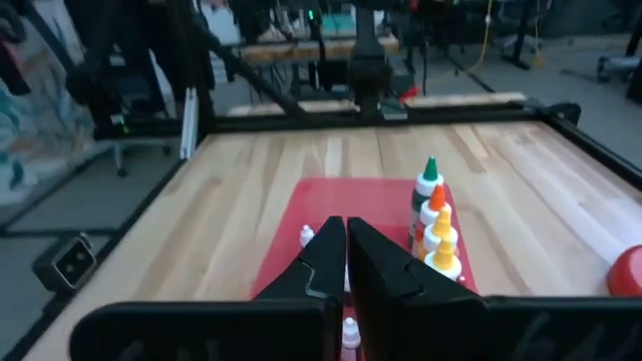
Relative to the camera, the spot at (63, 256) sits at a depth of 35 centimeters.
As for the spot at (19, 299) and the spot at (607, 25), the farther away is the spot at (607, 25).
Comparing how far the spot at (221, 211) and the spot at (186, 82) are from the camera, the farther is the spot at (186, 82).
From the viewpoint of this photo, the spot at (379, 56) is 65 centimeters away.
